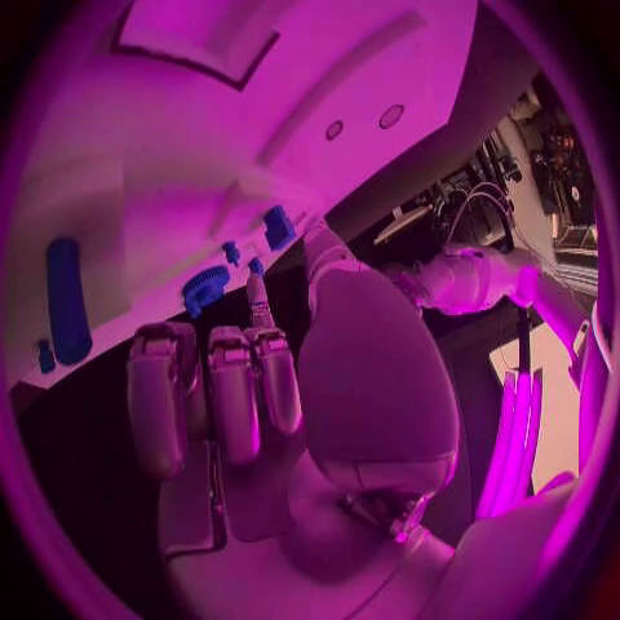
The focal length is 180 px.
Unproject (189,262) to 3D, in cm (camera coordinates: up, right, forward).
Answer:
(3.5, -10.7, 13.6)

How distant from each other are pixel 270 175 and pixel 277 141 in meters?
0.024

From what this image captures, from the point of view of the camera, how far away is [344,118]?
0.254ft

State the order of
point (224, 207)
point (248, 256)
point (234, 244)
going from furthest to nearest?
point (248, 256) > point (234, 244) > point (224, 207)

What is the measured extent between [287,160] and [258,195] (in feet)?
0.097

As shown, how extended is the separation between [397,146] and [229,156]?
0.557ft

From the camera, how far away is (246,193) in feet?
0.329

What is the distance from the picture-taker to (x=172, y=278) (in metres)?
0.136

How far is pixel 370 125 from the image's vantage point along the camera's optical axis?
0.304 ft

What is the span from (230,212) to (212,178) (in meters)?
0.029

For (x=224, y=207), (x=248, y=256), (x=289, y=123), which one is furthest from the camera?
(x=248, y=256)

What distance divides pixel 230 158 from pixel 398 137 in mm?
154

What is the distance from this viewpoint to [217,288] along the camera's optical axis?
19.2 centimetres

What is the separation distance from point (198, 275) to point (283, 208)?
0.110 metres

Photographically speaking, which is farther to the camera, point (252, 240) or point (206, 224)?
point (252, 240)

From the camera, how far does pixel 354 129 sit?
3.61 inches

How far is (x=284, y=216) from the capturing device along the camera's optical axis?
131 millimetres

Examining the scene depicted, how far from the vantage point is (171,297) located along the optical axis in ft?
0.544

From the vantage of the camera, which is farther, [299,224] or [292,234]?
[299,224]

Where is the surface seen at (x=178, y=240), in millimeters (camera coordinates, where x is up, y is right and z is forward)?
(40, -91, 102)

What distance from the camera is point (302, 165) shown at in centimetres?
10.6

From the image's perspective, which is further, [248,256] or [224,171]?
[248,256]

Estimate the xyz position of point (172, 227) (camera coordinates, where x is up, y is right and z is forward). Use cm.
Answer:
(4.2, -8.5, 8.7)
